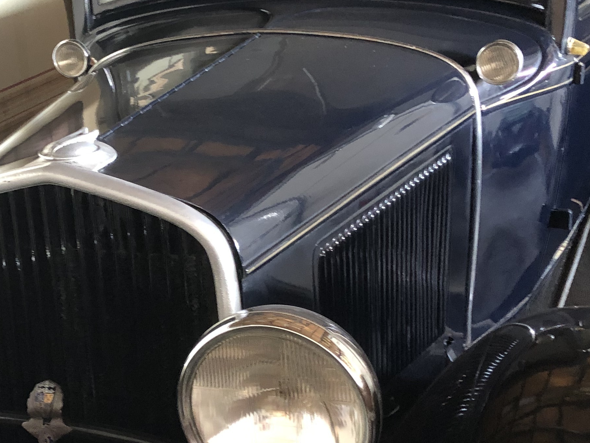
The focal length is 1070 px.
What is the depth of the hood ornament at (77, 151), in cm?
155.6
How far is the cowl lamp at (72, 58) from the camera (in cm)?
273.9
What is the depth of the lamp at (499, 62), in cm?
238.8
